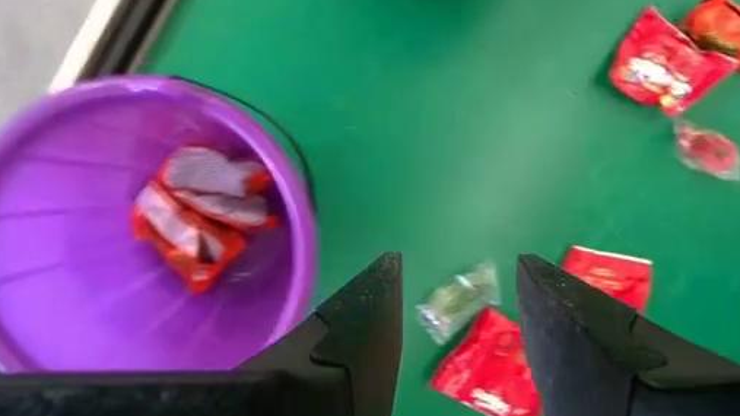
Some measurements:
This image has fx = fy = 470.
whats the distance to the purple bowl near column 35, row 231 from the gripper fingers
It's 10.0 in.

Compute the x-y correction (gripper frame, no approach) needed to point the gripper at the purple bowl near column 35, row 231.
You'd move 8.4 in left and 1.9 in down.

